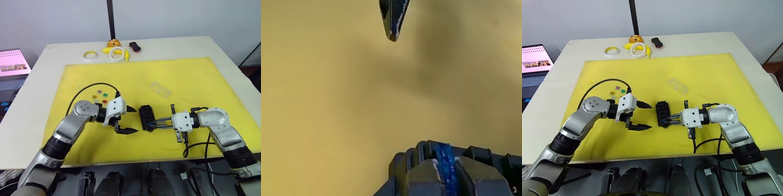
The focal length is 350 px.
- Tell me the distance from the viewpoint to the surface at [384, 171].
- 0.137 meters
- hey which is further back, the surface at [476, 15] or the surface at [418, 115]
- The surface at [476, 15]
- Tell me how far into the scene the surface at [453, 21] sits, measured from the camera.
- 0.217 meters
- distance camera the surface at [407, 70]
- 0.176 meters
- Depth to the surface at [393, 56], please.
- 0.179 meters
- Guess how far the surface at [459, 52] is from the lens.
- 0.200 meters
